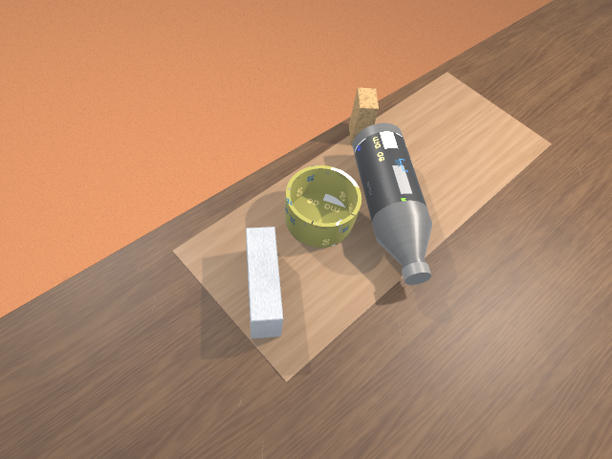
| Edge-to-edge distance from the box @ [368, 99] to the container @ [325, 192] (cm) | 9 centimetres |
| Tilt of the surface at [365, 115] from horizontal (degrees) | 90 degrees |
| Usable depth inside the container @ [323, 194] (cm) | 5 centimetres |
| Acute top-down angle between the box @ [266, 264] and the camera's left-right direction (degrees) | 84 degrees |
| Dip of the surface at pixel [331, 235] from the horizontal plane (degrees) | 88 degrees |
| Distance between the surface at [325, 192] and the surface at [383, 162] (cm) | 9 centimetres |
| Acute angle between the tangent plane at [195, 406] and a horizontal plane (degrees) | 0 degrees |
